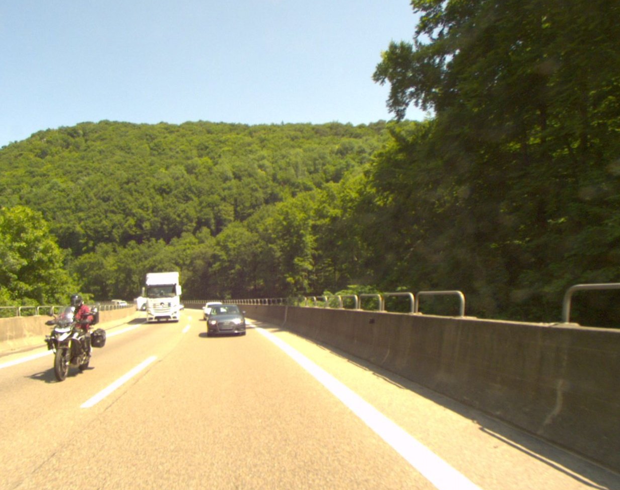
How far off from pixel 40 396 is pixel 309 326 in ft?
39.1

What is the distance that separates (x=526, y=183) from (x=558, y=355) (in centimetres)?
2072

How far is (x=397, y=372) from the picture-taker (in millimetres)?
8728

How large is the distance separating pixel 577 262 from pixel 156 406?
20.8 metres

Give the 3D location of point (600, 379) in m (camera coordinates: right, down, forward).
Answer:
(2.52, 1.23, 4.43)

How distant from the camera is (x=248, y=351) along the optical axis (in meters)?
14.3

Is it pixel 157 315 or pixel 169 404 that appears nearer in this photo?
pixel 169 404

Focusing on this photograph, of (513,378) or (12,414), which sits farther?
(12,414)

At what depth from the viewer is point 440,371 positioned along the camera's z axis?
23.9ft

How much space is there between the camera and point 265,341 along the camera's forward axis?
16.6m

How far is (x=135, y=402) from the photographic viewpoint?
7074mm

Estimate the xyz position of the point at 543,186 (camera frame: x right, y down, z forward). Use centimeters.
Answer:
(1015, -241, 2323)

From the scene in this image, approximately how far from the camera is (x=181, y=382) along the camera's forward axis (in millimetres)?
8910

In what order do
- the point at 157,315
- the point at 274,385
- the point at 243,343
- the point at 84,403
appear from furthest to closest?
the point at 157,315 > the point at 243,343 > the point at 274,385 > the point at 84,403

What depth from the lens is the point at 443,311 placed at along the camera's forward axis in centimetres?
3100

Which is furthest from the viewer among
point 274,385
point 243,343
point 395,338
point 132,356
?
point 243,343

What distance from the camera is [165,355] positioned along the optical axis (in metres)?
13.6

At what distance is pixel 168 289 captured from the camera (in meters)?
35.8

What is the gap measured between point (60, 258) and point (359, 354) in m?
27.0

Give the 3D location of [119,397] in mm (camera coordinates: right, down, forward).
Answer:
(-3398, 2684, 7429)

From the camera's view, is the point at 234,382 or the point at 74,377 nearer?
the point at 234,382

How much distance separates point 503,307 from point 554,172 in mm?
8756

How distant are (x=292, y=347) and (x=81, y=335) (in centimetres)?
697
